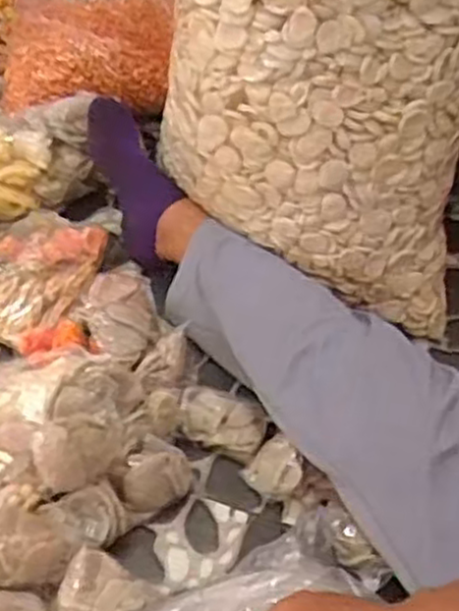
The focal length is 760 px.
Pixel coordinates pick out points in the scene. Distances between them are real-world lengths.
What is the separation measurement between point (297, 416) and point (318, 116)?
307mm

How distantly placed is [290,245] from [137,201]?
238 mm

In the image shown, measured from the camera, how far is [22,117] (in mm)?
1064

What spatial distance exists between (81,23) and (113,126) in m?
0.24

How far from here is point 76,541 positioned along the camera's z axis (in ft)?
2.52

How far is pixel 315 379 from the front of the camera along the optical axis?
0.77 meters

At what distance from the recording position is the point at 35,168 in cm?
105.9

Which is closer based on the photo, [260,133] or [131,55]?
[260,133]

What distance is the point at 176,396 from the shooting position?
827 millimetres

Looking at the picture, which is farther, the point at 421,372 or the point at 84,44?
the point at 84,44

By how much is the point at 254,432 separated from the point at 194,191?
0.31 m

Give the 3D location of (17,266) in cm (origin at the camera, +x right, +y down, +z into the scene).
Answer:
(-26.9, -5.0, 96.8)

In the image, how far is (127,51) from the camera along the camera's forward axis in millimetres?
1108

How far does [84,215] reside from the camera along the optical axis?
1110 mm

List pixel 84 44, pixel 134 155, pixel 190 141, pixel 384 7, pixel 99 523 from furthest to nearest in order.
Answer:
pixel 84 44, pixel 134 155, pixel 190 141, pixel 99 523, pixel 384 7

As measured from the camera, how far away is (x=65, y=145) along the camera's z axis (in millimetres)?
1060

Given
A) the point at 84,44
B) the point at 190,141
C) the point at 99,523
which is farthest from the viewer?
the point at 84,44

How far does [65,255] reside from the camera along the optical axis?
97.2 centimetres

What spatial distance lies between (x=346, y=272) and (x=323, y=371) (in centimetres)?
18.8

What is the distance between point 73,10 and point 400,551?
873 millimetres

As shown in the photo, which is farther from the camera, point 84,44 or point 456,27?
point 84,44

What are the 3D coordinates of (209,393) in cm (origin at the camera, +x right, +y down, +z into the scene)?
(-2.3, 10.2, 89.4)

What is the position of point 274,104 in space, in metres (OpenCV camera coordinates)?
(0.046, -0.205, 0.759)
